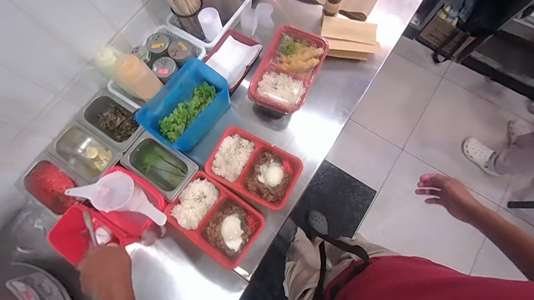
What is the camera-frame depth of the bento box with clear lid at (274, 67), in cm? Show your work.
Edges: (306, 31), (268, 109)
Physical size across the line of sight ≈ 22.5 cm
Apparent size = √((306 - 268)² + (109 - 31)²) = 87 px
Focal length ≈ 230 px
Depth = focal length × physical size / apparent size = 230 × 22.5 / 87 = 59.5 cm
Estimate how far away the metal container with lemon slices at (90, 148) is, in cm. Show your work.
Edges: (60, 133), (106, 170)
Physical size across the line of sight ≈ 15.4 cm
Apparent size = √((106 - 60)² + (170 - 133)²) = 59 px
Depth = focal length × physical size / apparent size = 230 × 15.4 / 59 = 60.0 cm
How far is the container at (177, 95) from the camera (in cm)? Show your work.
Edges: (216, 72), (156, 138)
Physical size across the line of sight ≈ 23.7 cm
Apparent size = √((216 - 156)² + (138 - 72)²) = 89 px
Depth = focal length × physical size / apparent size = 230 × 23.7 / 89 = 61.2 cm
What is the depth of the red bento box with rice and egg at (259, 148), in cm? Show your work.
Edges: (215, 147), (294, 187)
Physical size across the line of sight ≈ 22.4 cm
Apparent size = √((294 - 215)² + (187 - 147)²) = 89 px
Depth = focal length × physical size / apparent size = 230 × 22.4 / 89 = 57.9 cm
